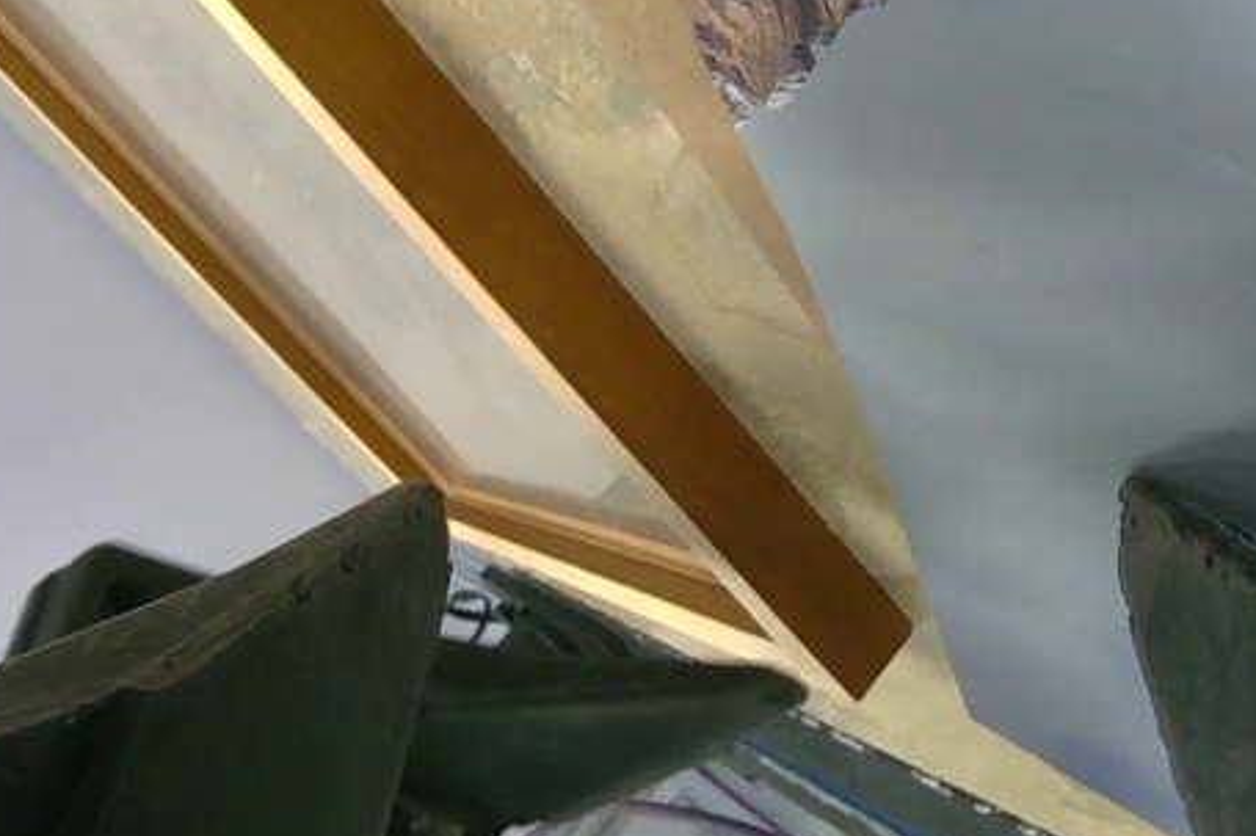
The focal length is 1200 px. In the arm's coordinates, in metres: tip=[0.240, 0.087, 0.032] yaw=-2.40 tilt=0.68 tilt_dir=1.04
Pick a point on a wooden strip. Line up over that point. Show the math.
Wooden strip: pixel (368, 86)
Going straight down, the gripper lands at: (915, 356)
Offset right in the picture ~ -0.106 m
Offset up in the picture ~ -0.012 m (measured parallel to the ground, though from here the point appears above the landing spot)
Picture right, in the arm's axes = (cos(yaw), sin(yaw)) = (cos(-2.40), sin(-2.40)) = (-0.737, -0.675)
Picture up, in the arm's axes = (-sin(yaw), cos(yaw)) = (0.675, -0.737)
Move = offset right * picture right + offset up * picture up = -0.106 * (-0.737, -0.675) + (-0.012) * (0.675, -0.737) = (0.070, 0.080) m
Goal = tip + move = (0.240, 0.087) + (0.070, 0.080) = (0.310, 0.167) m
Distance to move = sqrt(0.070**2 + 0.080**2) = 0.106 m
Lined up already (within 0.02 m)? 0.106 >= 0.02, so no
